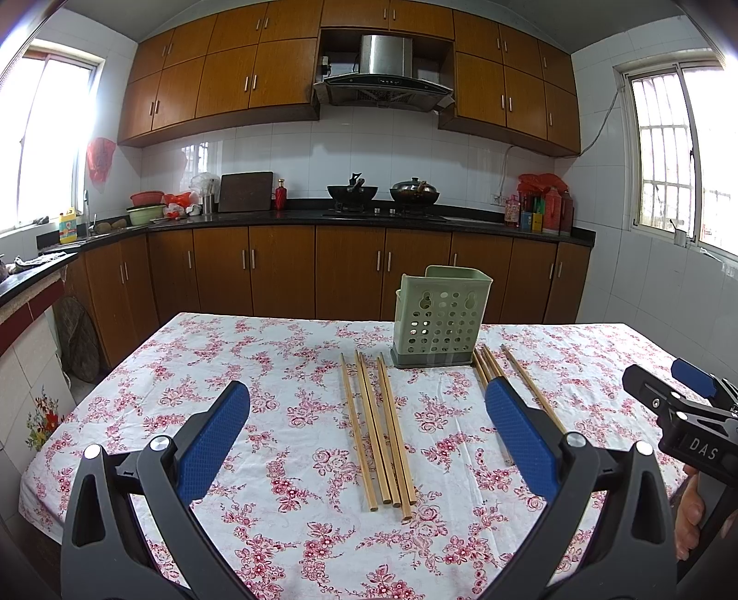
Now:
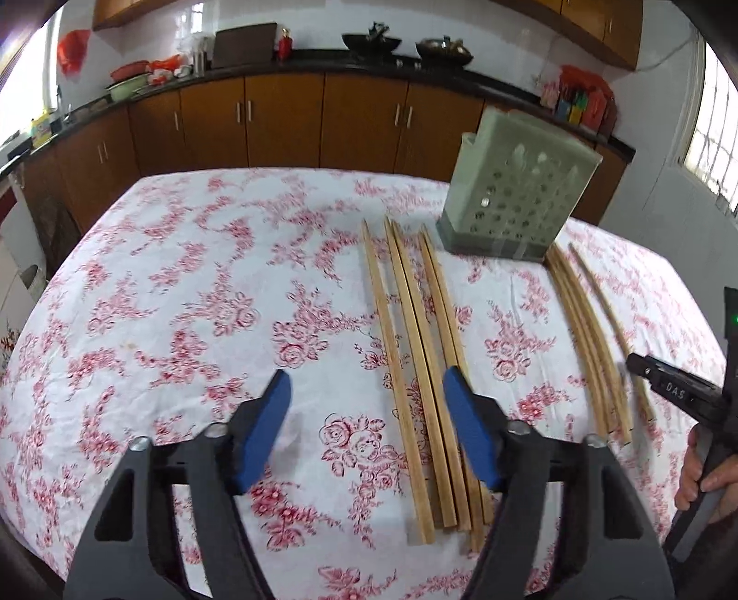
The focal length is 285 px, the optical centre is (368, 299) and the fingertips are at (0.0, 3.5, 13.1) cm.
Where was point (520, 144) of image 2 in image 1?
[426, 290]
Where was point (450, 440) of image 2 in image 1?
[386, 460]
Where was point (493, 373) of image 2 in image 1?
[418, 429]
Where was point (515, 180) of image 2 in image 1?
[430, 314]
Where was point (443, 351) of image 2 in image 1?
[385, 419]
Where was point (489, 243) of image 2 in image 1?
[424, 358]
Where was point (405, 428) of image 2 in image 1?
[360, 455]
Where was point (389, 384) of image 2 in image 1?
[352, 435]
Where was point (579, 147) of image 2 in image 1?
[474, 279]
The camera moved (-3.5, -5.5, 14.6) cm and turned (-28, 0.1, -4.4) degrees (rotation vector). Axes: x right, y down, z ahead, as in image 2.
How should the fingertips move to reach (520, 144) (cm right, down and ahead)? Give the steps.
In image 1: (426, 290)
Lens distortion: too large to triangulate
Estimated depth ≈ 17.1 cm
Right of the camera ≈ 11.6 cm
Down from the camera ≈ -11.9 cm
Offset = (right, down, depth) - fingertips = (11.6, -11.9, 17.1) - (0.0, 3.5, 13.1) = (11.6, -15.4, 4.0) cm
Between the fingers? no
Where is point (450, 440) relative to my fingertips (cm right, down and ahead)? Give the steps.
In image 1: (386, 460)
Lens distortion: too large to triangulate
Estimated depth ≈ 14.1 cm
Right of the camera ≈ 4.6 cm
Down from the camera ≈ 7.8 cm
Offset = (right, down, depth) - fingertips = (4.6, 7.8, 14.1) - (0.0, 3.5, 13.1) = (4.6, 4.3, 1.0) cm
Between the fingers? no
